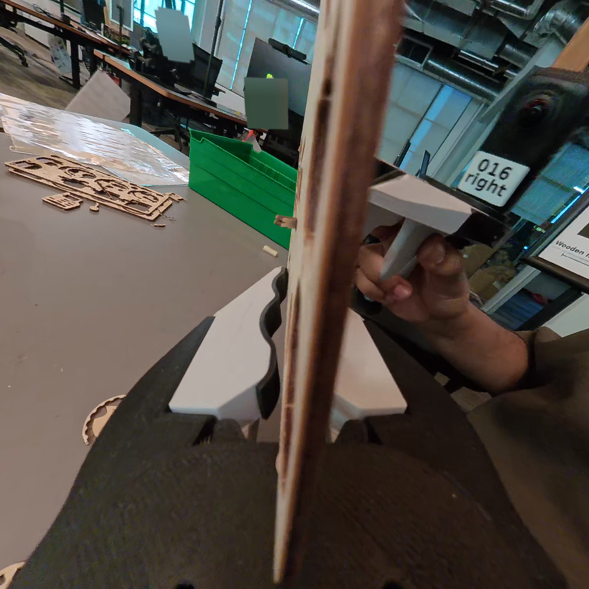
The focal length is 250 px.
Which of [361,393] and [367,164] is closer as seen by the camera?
[367,164]

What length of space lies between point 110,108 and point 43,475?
2.84 m

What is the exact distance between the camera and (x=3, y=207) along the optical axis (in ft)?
0.85

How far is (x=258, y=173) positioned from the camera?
422mm

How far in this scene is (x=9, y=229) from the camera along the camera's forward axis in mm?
239

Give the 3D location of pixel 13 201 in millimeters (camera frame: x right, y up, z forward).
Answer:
(-308, 102, 271)

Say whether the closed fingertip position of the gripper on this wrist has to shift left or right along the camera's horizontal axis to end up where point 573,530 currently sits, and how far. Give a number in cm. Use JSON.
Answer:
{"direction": "right", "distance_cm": 16.8}

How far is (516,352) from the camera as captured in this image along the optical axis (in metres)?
0.30

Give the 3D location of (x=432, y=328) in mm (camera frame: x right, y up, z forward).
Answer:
(149, -37, 268)

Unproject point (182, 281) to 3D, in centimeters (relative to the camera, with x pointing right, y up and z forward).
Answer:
(-12.9, 1.5, 28.5)

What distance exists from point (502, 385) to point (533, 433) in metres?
0.11

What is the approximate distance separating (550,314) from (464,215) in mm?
653

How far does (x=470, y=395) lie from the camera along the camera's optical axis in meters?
1.06

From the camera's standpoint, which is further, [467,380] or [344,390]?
[467,380]

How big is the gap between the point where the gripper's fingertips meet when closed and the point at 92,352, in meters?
0.17

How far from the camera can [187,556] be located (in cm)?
3.9

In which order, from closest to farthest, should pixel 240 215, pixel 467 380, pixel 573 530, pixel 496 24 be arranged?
1. pixel 573 530
2. pixel 467 380
3. pixel 240 215
4. pixel 496 24

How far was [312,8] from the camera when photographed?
4.86 m

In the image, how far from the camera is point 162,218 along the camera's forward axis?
1.222ft

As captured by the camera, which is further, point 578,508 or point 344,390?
point 578,508

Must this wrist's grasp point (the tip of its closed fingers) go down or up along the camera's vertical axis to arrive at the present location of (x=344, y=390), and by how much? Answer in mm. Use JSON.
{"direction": "down", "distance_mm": 41}

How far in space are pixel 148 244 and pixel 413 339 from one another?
0.38 m

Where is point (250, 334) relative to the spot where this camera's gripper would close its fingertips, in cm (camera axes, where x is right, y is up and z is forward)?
(-1.6, -2.8, -6.5)

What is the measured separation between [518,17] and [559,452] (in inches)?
192.70

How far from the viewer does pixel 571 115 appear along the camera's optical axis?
150 mm

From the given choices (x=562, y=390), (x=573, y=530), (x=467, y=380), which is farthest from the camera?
(x=467, y=380)

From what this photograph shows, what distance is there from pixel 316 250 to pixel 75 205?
397mm
